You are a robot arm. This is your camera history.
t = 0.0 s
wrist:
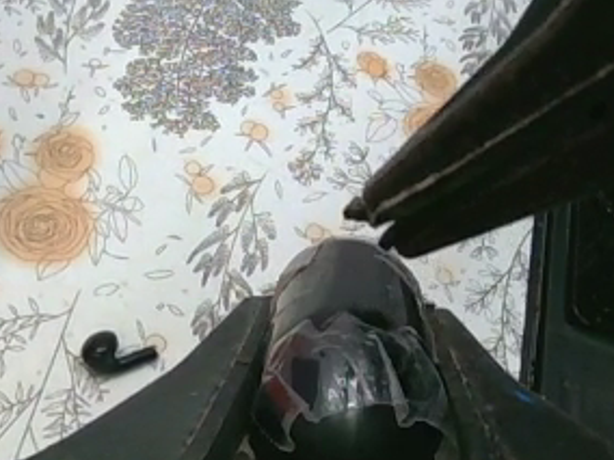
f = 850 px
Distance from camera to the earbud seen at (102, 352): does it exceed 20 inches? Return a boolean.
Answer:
False
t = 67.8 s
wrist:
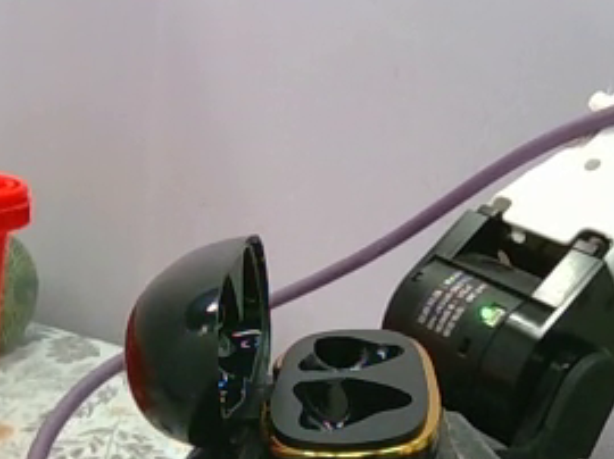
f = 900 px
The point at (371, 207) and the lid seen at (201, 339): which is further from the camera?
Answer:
The point at (371, 207).
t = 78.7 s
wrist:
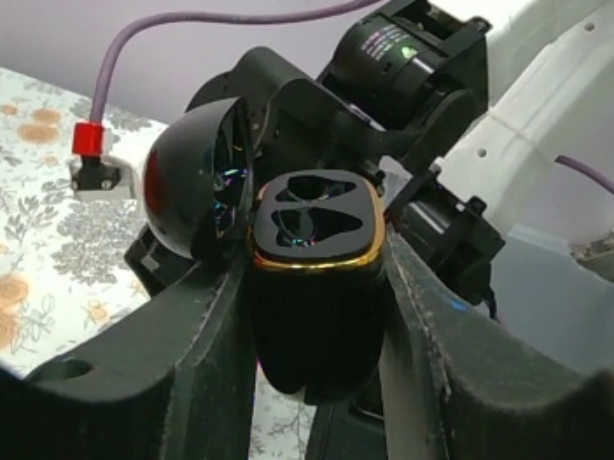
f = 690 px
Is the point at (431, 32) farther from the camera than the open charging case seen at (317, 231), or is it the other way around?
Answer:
The point at (431, 32).
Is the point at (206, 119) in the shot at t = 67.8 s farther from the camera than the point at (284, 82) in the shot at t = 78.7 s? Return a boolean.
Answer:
True
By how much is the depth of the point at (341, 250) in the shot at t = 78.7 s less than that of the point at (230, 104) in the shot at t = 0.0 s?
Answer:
13.7 inches.
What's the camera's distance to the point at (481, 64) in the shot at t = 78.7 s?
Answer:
14.5 inches.
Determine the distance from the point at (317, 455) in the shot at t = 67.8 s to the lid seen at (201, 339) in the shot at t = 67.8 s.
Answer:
0.9 inches.
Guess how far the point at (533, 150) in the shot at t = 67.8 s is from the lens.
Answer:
14.5 inches.
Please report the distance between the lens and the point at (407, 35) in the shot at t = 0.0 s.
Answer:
20.6 inches.
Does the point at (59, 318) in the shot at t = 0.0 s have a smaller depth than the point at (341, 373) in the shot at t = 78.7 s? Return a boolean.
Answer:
False
